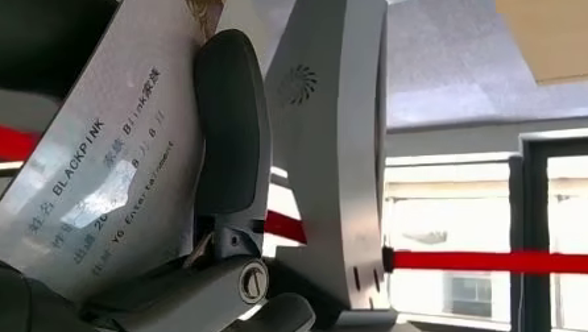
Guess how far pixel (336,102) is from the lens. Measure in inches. Roughly 46.6 inches.
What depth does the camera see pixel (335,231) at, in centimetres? Around 113.3 centimetres.
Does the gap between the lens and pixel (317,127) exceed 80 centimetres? Yes
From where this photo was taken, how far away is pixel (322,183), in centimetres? 116.0 centimetres or so.
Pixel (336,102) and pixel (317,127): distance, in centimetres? It comes to 6.4 centimetres.
